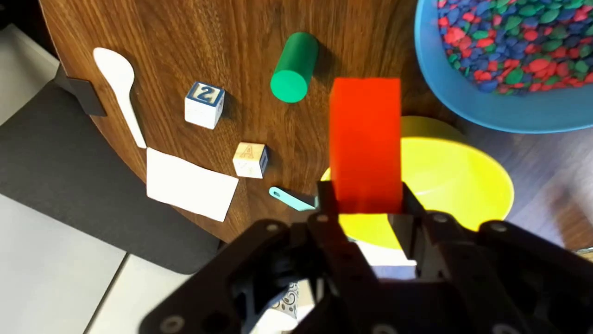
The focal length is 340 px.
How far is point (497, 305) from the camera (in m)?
0.08
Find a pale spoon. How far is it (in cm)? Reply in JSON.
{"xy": [121, 83], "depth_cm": 35.1}
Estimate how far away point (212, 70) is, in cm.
32.9
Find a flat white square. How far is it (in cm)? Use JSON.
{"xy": [190, 185], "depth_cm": 48.2}
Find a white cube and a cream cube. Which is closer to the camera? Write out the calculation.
White cube: at (204, 106), depth ≈ 32.6 cm
Cream cube: at (250, 160), depth ≈ 37.8 cm
Comparison: 32.6 < 37.8
Closer to the camera: white cube
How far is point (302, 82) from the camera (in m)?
0.25
